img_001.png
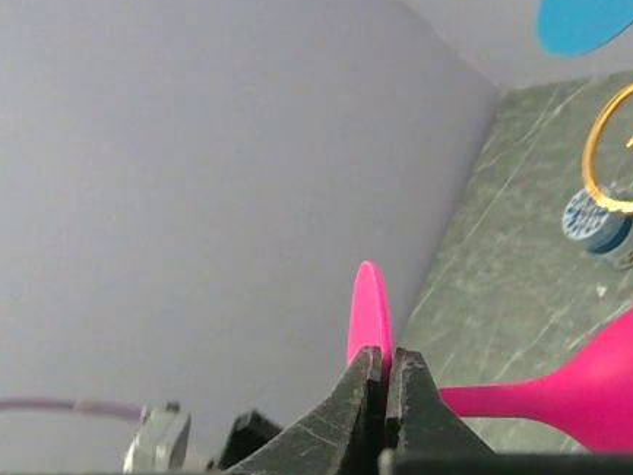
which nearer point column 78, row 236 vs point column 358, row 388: point column 358, row 388
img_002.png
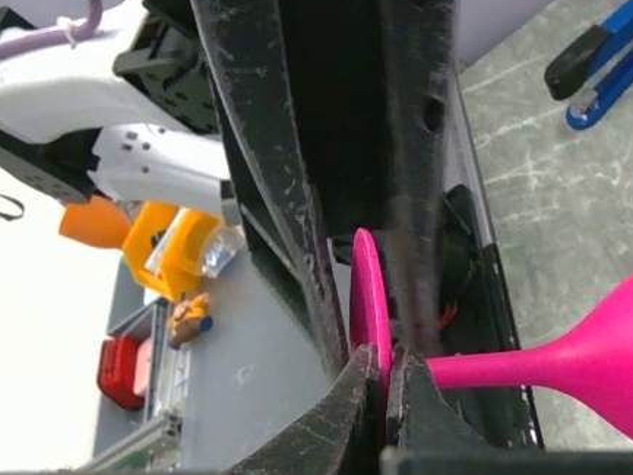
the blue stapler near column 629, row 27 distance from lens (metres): 0.495
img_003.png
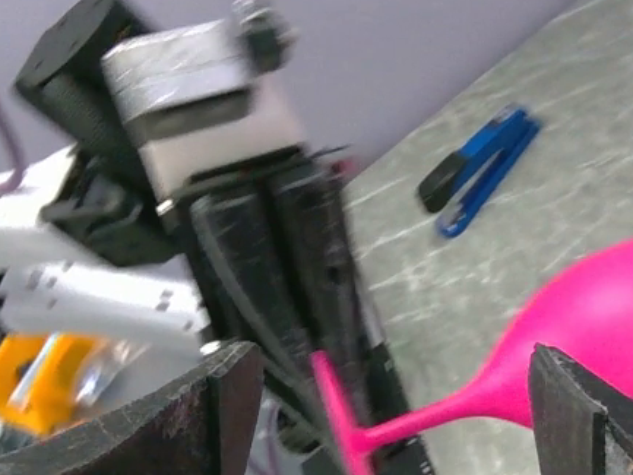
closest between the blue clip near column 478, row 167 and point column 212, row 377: point column 212, row 377
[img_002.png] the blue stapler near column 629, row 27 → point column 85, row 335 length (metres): 2.733
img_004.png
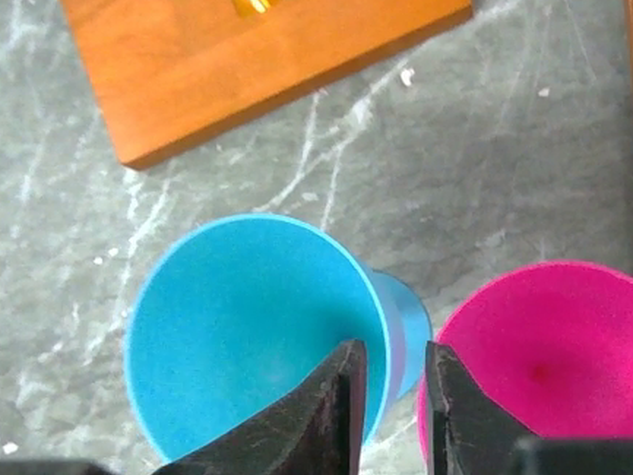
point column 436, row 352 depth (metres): 0.133
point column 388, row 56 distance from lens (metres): 0.357
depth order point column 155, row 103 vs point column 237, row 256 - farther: point column 155, row 103
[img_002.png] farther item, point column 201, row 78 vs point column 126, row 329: point column 126, row 329
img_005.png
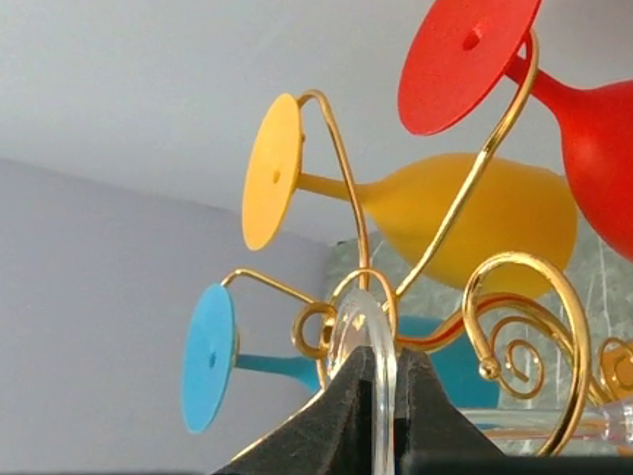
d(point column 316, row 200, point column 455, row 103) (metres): 0.660
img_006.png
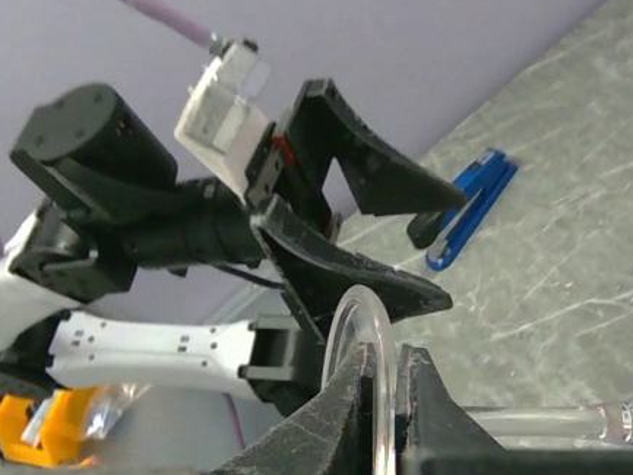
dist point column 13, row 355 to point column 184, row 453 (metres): 0.282
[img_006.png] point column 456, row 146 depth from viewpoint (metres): 0.799
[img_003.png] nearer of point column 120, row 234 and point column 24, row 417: point column 120, row 234
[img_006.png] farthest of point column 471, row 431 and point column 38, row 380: point column 38, row 380
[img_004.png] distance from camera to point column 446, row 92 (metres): 0.351
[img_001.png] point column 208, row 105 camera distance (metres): 0.808
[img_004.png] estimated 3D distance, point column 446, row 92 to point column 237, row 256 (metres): 0.186
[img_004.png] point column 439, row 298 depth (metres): 0.338
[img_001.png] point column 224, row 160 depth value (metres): 0.819
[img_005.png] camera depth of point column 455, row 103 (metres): 0.205
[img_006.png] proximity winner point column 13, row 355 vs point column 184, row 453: point column 13, row 355
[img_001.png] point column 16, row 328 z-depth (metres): 0.750
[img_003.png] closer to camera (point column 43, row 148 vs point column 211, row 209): point column 211, row 209
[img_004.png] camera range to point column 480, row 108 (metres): 0.345
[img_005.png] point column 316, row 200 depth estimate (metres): 0.864
